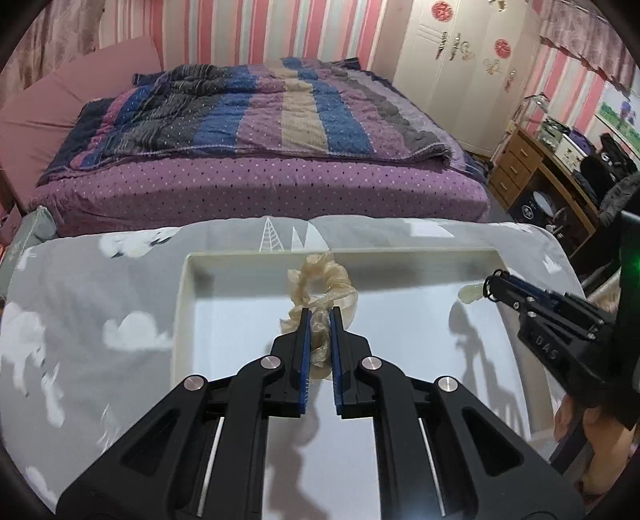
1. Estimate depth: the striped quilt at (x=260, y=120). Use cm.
Approx. 83.2 centimeters
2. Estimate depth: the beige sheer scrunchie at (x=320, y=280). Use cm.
Approx. 13.3 centimeters
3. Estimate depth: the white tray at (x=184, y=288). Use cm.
Approx. 16.3 centimeters
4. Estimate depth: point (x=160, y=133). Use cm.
Approx. 72.4 centimeters
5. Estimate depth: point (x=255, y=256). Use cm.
Approx. 18.6 centimeters
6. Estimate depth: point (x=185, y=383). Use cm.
Approx. 5.7 centimeters
